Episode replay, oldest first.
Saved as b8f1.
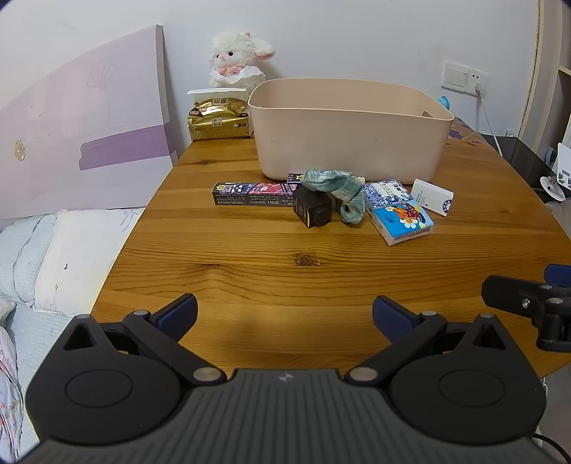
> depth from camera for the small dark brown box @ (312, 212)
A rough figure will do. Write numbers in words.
thirty centimetres
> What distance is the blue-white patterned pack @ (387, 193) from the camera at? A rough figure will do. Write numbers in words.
thirty-three centimetres
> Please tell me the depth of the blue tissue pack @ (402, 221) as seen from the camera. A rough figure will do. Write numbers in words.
twenty-nine centimetres
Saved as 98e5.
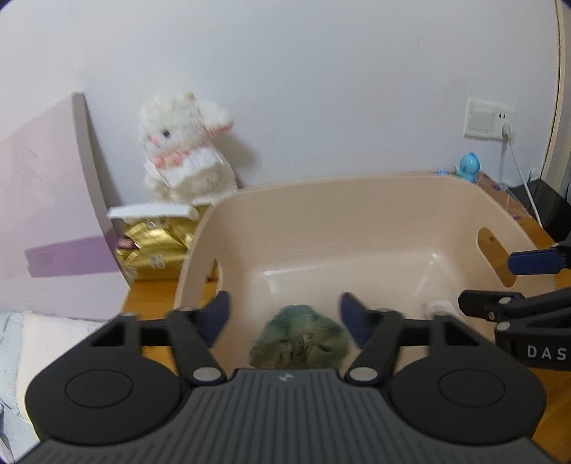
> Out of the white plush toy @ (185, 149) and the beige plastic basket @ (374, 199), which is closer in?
the beige plastic basket
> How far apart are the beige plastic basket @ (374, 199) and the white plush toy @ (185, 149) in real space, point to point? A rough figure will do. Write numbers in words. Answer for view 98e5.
twenty-seven centimetres
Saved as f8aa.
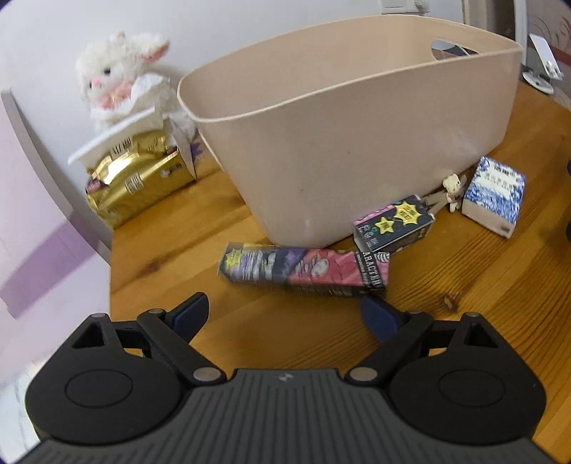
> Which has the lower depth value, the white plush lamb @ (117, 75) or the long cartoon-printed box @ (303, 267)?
the long cartoon-printed box
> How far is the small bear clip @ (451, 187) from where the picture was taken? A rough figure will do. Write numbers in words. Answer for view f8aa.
seventeen centimetres
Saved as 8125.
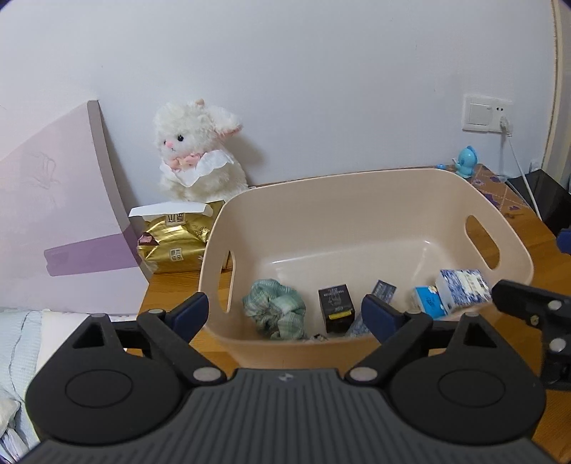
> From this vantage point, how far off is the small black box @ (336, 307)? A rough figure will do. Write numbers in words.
twenty-seven centimetres
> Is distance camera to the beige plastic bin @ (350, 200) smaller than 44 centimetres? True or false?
true
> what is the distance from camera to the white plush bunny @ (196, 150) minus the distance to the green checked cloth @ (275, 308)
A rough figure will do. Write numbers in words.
fourteen centimetres
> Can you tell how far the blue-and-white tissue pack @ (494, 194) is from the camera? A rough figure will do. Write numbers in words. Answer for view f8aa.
fifteen centimetres
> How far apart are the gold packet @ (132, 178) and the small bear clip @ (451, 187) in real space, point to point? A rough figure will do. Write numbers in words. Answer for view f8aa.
thirty-two centimetres
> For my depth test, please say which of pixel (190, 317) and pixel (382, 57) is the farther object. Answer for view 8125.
pixel (382, 57)
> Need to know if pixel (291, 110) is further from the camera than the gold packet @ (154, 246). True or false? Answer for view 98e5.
true
